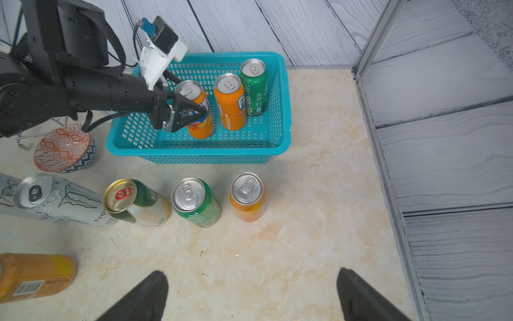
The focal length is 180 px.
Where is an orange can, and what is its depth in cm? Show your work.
Pixel: (228, 90)
Opposite edges: (217, 103), (245, 100)
Span in pixels = √((245 - 217)² + (103 - 100)²) = 28 px
Actual span ≈ 6.0 cm
Depth = focal length × actual span / span in pixels = 180 × 6.0 / 28 = 38.6 cm
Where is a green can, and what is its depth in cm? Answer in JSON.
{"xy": [253, 75], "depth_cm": 37.5}
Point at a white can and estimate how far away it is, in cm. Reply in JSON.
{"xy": [47, 194], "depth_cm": 25.6}
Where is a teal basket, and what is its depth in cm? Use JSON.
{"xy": [259, 130], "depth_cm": 45.7}
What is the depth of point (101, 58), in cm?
22.6
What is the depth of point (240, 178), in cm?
29.4
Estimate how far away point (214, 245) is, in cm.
35.9
